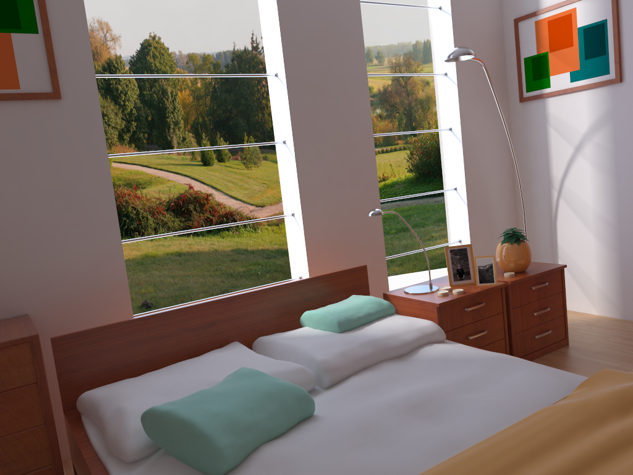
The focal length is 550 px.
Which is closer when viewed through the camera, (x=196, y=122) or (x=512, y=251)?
(x=512, y=251)

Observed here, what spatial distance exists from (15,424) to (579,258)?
305 centimetres

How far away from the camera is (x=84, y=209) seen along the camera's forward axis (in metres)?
2.24

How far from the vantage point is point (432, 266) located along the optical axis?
540 centimetres

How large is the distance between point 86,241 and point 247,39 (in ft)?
10.0

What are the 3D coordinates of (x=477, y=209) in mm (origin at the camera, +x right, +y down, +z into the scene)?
(1018, -174, 3466)

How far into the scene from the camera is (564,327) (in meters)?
2.84

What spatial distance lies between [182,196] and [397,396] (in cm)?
330

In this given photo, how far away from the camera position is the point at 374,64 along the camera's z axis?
510 cm

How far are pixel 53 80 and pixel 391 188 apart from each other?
3559 mm

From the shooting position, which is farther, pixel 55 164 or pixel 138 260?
pixel 138 260

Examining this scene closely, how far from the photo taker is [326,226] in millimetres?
2866

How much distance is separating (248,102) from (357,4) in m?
2.03

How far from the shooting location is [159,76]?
246 cm

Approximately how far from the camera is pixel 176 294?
4.59 metres

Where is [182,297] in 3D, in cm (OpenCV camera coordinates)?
(-113, 51, 462)

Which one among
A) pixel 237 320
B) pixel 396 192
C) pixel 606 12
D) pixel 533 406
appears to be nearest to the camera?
pixel 533 406

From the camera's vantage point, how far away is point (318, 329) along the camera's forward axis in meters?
2.28

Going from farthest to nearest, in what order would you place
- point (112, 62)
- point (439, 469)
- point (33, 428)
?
point (112, 62) → point (33, 428) → point (439, 469)

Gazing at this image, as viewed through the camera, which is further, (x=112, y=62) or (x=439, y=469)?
(x=112, y=62)

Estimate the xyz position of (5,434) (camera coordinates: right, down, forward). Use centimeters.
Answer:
(-100, 63, 176)

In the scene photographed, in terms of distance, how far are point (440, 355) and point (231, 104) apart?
11.0 ft

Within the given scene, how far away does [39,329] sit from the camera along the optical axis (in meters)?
2.16
